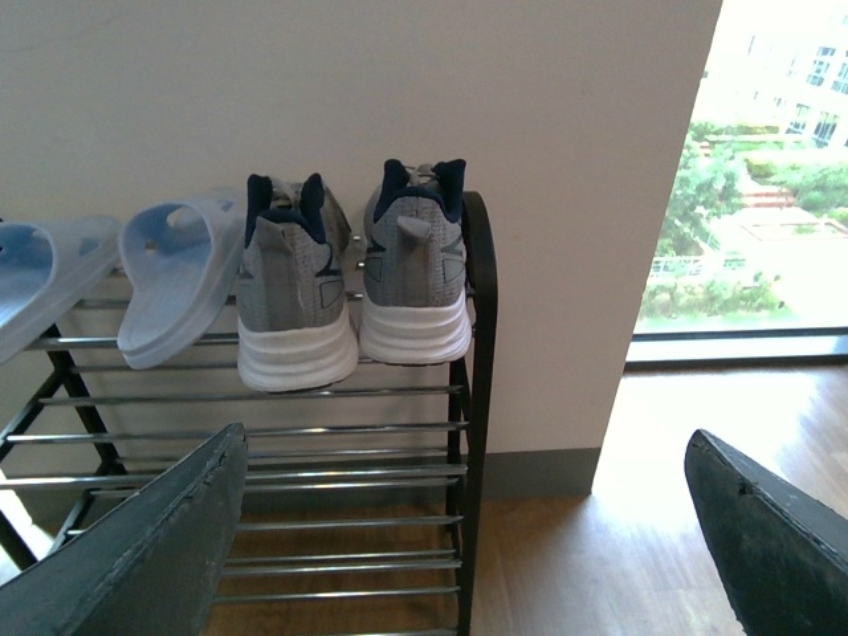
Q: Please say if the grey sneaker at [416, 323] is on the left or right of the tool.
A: Left.
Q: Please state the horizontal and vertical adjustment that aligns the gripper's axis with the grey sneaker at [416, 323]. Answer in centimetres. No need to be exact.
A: Left 1 cm, then down 10 cm.
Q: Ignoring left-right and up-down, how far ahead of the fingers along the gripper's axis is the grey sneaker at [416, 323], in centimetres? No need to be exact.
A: 22 cm.
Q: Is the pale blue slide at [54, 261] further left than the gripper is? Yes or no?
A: Yes.
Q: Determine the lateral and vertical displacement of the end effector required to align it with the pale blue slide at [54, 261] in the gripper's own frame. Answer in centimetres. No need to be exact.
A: Left 29 cm, then down 9 cm.
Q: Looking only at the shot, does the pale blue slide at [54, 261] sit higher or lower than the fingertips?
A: Higher.
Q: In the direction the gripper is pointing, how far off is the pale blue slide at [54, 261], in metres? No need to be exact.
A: 0.29 m.
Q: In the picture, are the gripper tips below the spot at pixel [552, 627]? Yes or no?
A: No.
